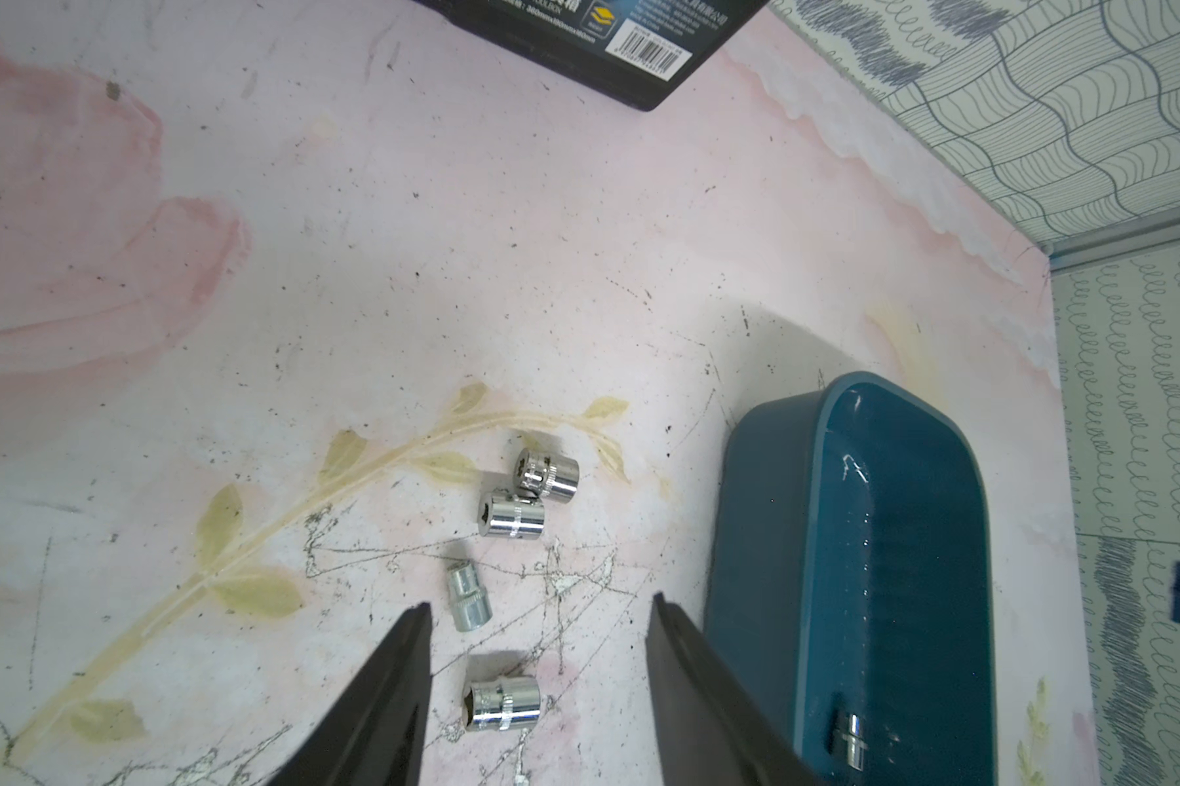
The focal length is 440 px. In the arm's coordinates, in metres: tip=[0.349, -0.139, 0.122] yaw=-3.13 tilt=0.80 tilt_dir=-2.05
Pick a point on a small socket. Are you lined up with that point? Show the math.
Small socket: at (513, 517)
Spot straight below the gripper: (433, 561)
Gap right in the image ~ 0.029 m
Gap up in the image ~ 0.017 m
Image right, in the arm's axes = (cos(yaw), sin(yaw)) = (cos(-3.13), sin(-3.13)) = (-1.000, -0.012)
Image up, in the arm's axes = (-sin(yaw), cos(yaw)) = (0.012, -1.000)
Move = gap right * image right + gap up * image up = 0.029 * (-1.000, -0.012) + 0.017 * (0.012, -1.000) = (-0.029, -0.017) m
New position = tip + move = (0.349, -0.139) + (-0.029, -0.017) = (0.320, -0.156) m
Length of the move = sqrt((-0.029)**2 + (-0.017)**2) = 0.034 m
Lined up (within 0.02 m)? 0.034 >= 0.02, so no
